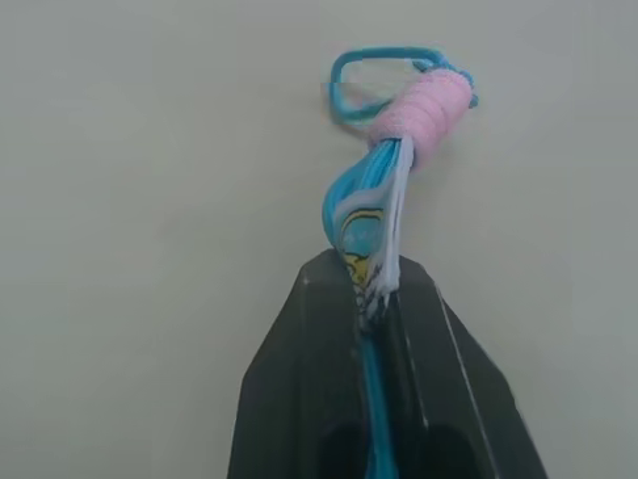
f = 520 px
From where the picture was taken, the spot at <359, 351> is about 6.3 cm away.
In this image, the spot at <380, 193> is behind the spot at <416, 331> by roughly 2.5 cm.
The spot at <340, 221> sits 9.4 cm from the camera.
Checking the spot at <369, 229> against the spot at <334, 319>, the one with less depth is the spot at <334, 319>.
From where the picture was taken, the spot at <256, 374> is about 6.6 cm away.
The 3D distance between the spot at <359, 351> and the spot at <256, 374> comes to 1.4 cm.
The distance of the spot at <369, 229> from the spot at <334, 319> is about 2.7 cm.
